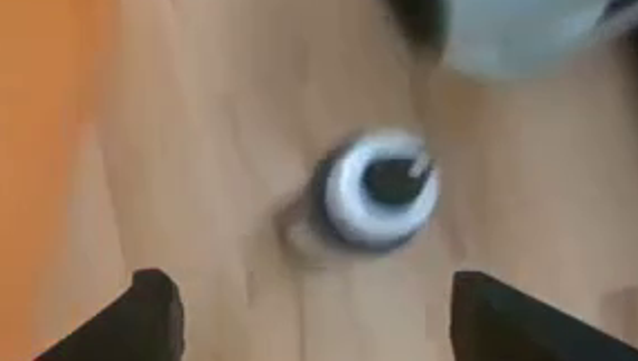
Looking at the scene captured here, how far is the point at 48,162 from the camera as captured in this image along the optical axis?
26.8 centimetres

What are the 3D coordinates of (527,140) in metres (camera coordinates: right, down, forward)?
(0.084, -0.016, 0.305)

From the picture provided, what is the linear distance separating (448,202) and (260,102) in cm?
8.4

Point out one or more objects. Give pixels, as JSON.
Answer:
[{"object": "dark-topped bottle", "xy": [374, 191]}]

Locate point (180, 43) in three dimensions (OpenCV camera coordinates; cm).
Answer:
(-5.6, -5.4, 28.5)

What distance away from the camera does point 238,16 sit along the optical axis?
29.1 cm

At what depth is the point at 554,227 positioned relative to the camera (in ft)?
0.985

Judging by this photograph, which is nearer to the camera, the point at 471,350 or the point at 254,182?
the point at 471,350

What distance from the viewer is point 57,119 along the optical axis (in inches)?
10.67

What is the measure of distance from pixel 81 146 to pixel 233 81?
64mm

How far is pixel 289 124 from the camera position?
0.944 feet

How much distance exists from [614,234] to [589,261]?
0.051 ft

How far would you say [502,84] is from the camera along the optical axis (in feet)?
1.005

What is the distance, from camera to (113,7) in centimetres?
28.2

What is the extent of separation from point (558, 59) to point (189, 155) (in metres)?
0.157

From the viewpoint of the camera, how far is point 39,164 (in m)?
0.267

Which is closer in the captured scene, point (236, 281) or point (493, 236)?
point (236, 281)

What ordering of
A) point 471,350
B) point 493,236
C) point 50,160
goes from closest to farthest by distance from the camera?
point 471,350 < point 50,160 < point 493,236
